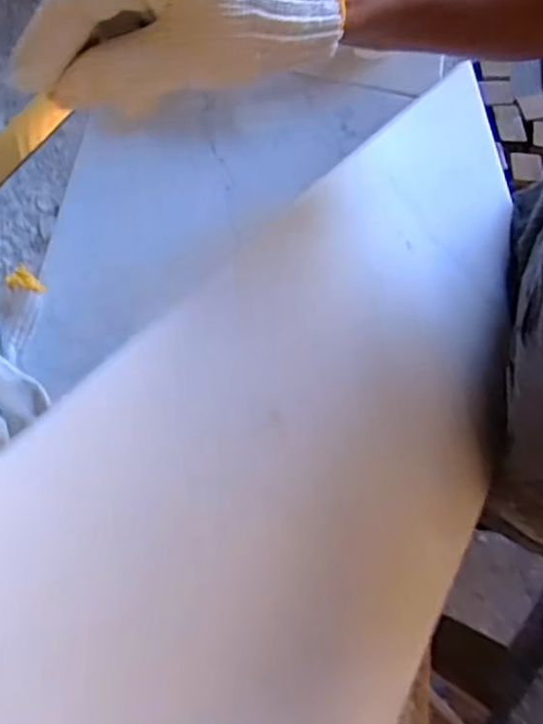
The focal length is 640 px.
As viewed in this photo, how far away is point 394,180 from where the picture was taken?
0.47 metres

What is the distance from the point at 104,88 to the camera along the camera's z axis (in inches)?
9.62

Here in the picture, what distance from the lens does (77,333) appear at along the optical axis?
0.49 meters

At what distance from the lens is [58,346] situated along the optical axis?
0.49 m

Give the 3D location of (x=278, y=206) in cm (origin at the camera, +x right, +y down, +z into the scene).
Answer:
(0.6, -14.0, 53.7)

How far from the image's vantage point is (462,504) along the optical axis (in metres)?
0.57

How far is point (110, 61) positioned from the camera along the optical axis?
0.778ft

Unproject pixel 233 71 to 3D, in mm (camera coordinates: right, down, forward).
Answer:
(-15, -124, 248)

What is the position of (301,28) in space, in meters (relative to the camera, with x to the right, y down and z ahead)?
(0.014, -0.141, 0.244)

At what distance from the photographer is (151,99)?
0.25 m

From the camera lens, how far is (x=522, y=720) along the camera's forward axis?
688mm

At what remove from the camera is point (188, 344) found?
32.0 cm
